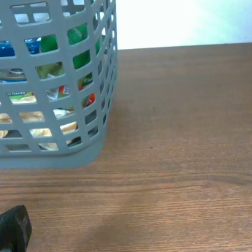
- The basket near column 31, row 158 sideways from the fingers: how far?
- 15.4 cm left
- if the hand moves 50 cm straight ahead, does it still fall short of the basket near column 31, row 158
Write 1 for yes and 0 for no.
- 0
